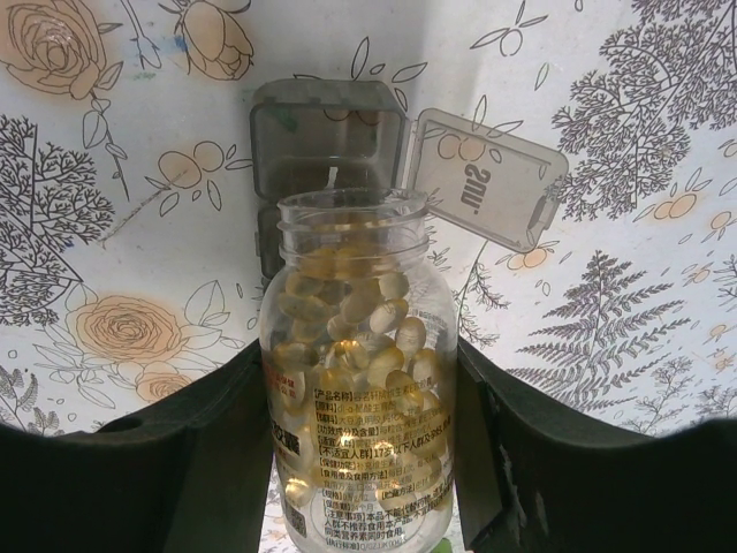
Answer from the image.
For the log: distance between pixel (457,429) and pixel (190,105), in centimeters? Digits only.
11.3

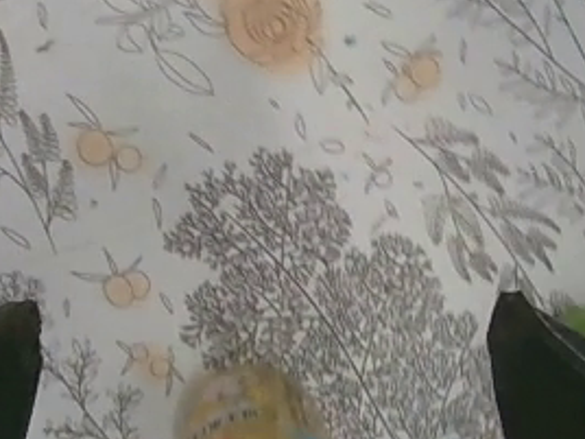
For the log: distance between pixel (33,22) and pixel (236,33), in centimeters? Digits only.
6.1

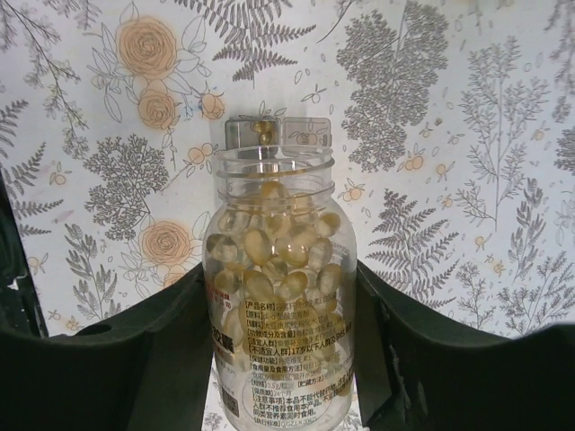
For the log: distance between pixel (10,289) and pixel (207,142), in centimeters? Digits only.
20.3

